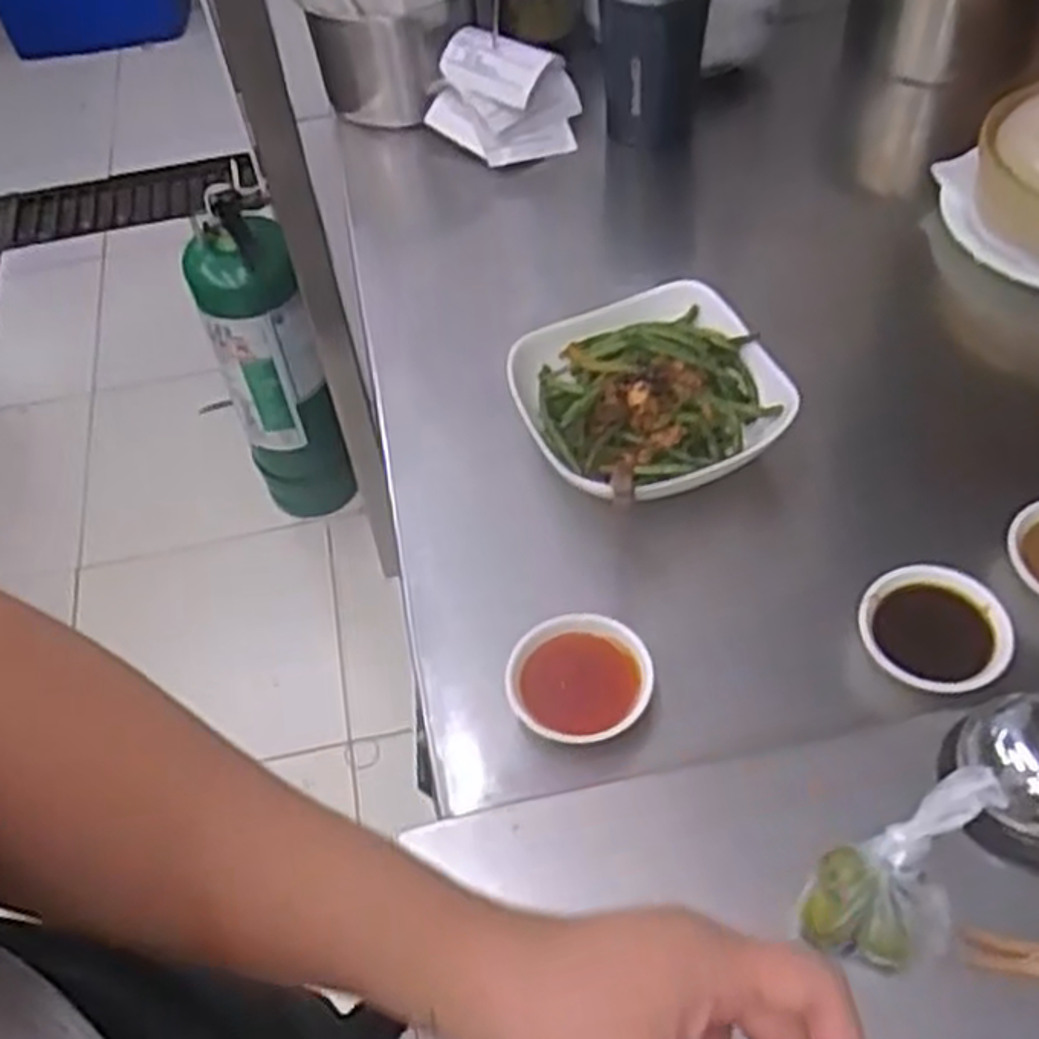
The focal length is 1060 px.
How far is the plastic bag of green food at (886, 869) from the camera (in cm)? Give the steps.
Opposite edges: (975, 766), (886, 971)
Actual size ≈ 9.5 cm
Apparent size = √((975 − 886)² + (971 − 766)²) = 223 px
Distance = focal length × actual size / apparent size = 1060 × 9.5 / 223 = 45.2 cm
